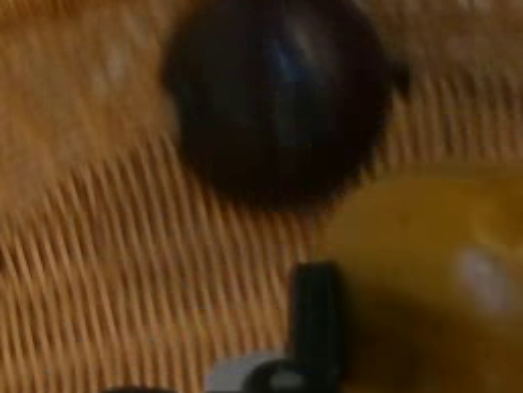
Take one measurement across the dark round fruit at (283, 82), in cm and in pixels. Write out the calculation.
Actual span ≈ 7.2 cm
Edges: (187, 165), (363, 14)
Apparent span = √((363 - 187)² + (165 - 14)²) = 232 px
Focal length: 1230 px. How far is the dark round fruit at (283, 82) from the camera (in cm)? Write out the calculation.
Depth = focal length × actual span / apparent span = 1230 × 7.2 / 232 = 38.2 cm
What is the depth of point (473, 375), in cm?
17.0
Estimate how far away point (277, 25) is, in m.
0.366
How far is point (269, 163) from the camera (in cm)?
37.1
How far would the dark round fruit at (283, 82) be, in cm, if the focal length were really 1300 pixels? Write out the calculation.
Depth = focal length × actual span / apparent span = 1300 × 7.2 / 232 = 40.3 cm
